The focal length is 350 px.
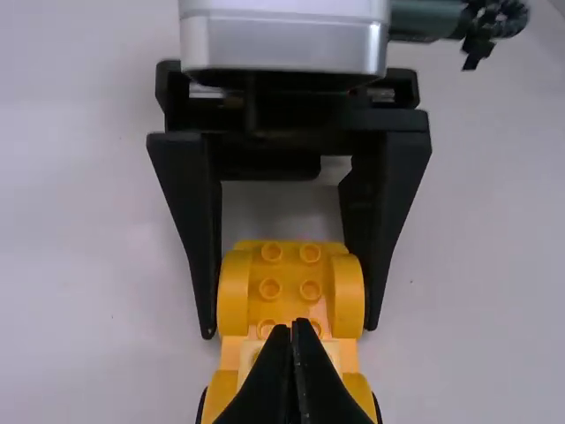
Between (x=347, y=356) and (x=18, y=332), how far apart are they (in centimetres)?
14.1

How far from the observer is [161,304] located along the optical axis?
0.157 metres

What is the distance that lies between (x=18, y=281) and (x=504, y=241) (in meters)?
0.242

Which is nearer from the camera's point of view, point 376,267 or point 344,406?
point 344,406

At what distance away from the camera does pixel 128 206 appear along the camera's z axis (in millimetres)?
184

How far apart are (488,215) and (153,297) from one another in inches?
7.05

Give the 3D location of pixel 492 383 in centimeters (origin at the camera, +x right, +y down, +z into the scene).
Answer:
(8.5, 7.1, 14.4)

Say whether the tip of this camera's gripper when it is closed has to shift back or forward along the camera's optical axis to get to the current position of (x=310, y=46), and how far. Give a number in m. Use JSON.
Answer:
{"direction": "back", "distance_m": 0.017}

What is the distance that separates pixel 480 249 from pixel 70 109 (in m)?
0.260

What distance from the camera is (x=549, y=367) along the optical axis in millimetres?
148

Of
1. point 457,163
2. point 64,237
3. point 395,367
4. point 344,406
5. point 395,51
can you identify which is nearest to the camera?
point 344,406

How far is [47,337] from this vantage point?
147mm

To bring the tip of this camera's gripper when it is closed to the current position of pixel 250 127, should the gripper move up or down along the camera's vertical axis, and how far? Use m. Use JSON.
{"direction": "up", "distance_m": 0.065}

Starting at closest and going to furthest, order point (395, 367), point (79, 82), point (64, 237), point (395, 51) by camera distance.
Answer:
point (395, 367) < point (64, 237) < point (79, 82) < point (395, 51)

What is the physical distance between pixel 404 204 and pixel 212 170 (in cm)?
7.5

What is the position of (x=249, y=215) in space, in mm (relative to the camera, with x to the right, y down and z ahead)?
(-22, 0, 183)

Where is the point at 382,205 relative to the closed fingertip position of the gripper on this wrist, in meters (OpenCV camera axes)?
(0.035, -0.038, 0.037)

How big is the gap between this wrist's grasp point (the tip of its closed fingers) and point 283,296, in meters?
0.043

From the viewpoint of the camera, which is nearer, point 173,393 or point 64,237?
point 173,393

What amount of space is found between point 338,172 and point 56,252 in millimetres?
153

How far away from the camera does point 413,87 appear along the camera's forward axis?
0.135 metres

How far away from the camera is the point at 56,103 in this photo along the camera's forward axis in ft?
0.735

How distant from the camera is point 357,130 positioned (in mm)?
124

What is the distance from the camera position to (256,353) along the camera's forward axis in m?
0.111

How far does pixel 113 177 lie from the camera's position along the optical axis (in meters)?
0.194

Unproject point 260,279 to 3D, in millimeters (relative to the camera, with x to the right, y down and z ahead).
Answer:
(-12, 26, 140)
